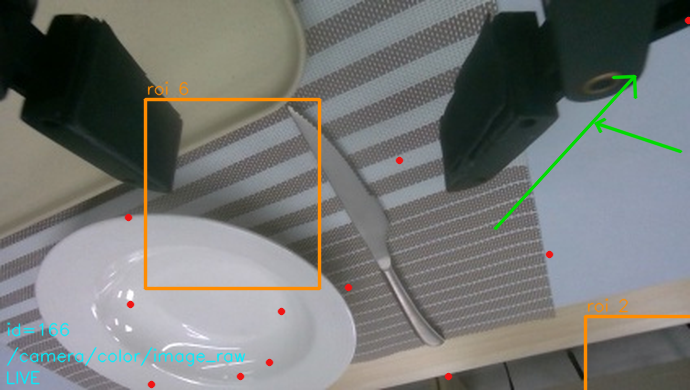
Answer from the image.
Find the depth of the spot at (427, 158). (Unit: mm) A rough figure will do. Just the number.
200

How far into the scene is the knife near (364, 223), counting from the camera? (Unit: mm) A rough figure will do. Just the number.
224

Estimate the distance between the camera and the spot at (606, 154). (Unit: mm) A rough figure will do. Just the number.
195

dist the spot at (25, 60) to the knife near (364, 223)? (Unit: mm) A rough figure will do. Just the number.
181

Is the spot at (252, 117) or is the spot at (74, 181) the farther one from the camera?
spot at (74, 181)

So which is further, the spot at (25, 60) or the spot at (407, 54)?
spot at (407, 54)

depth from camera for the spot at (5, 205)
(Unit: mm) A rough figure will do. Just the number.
222

